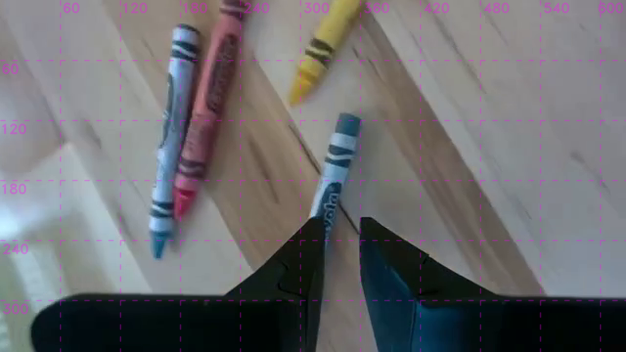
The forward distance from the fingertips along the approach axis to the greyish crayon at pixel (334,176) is 0.7 centimetres.
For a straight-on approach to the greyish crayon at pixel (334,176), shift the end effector 0.4 centimetres left and 1.9 centimetres up.
